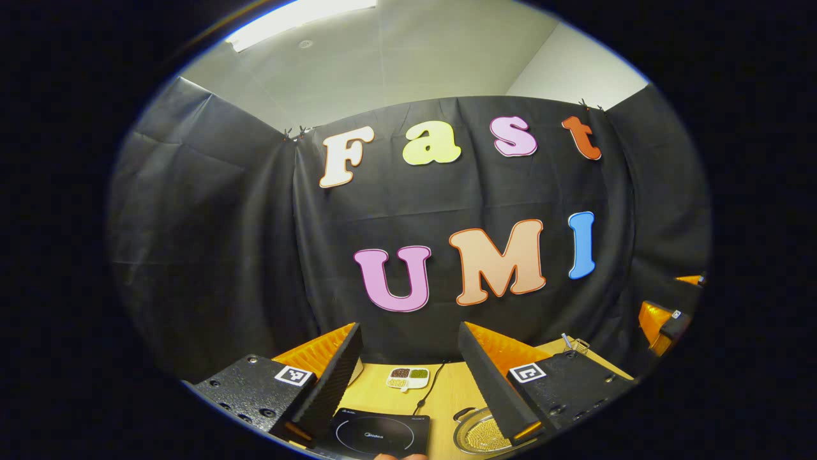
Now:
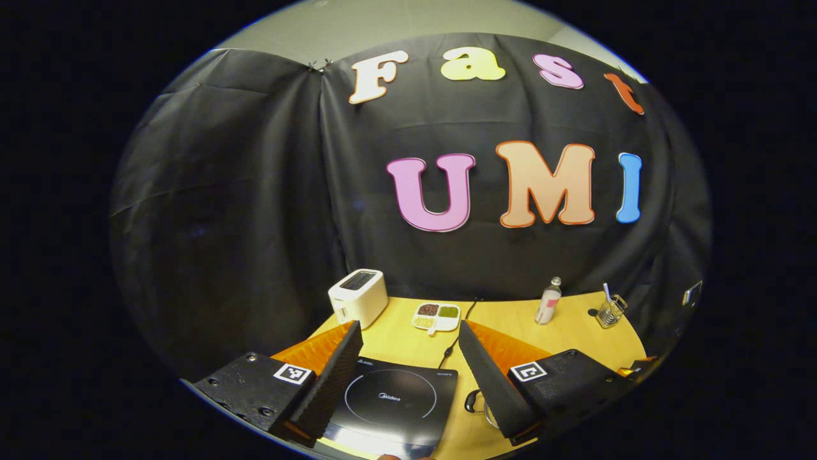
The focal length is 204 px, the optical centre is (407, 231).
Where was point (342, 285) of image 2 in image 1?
hidden
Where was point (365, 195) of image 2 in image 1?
[335, 278]
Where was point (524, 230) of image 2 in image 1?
[480, 305]
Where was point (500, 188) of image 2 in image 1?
[454, 273]
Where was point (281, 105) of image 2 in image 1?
[259, 185]
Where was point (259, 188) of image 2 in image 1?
[241, 270]
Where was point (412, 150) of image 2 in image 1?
[375, 240]
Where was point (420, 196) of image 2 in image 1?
[385, 283]
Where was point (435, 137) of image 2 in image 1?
[396, 228]
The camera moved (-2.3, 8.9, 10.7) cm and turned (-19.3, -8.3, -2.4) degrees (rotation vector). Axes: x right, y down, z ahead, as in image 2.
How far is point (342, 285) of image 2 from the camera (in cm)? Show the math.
In image 1: hidden, so can't triangulate
Estimated depth: about 63.4 cm
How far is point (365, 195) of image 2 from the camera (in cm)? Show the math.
In image 1: (335, 278)
Lens distortion: too large to triangulate
Estimated depth: about 80.0 cm
